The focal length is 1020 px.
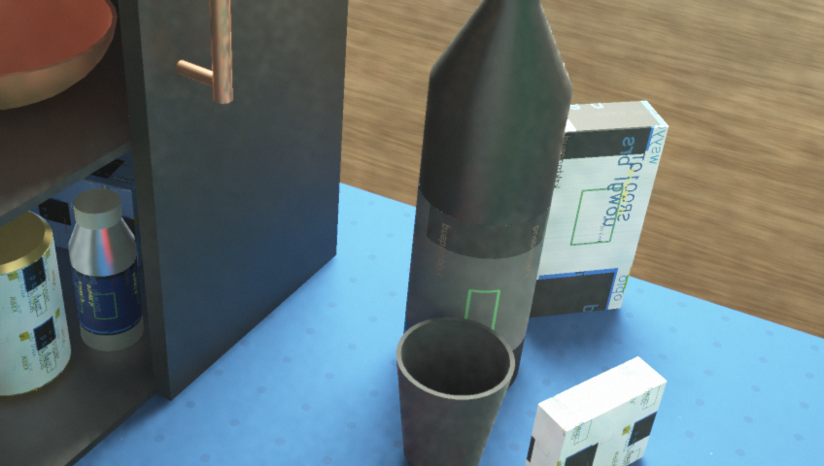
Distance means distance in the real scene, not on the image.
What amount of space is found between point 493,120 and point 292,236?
23.4 centimetres

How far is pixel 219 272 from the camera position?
2.264 feet

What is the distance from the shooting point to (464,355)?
67.1cm

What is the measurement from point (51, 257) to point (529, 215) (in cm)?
30.6

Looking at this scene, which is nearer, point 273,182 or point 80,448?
point 80,448

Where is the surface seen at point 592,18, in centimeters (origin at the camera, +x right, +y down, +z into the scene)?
(18.5, -21.9, 104.1)

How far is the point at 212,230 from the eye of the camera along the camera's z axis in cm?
66.4

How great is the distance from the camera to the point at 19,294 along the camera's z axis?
0.637 metres

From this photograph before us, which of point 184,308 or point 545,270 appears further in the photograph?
point 545,270

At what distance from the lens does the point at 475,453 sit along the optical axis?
652 millimetres

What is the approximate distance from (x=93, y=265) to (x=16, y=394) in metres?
0.101

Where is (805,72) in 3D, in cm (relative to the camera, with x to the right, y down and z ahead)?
(37.9, -15.5, 97.9)

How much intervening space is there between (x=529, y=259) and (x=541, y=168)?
72 millimetres

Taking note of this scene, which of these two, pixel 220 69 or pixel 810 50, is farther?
pixel 810 50

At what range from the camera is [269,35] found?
0.641 metres

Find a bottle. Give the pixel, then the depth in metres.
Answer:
[105, 272], 0.684 metres

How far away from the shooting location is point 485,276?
654 mm

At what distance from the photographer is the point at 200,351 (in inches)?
27.82
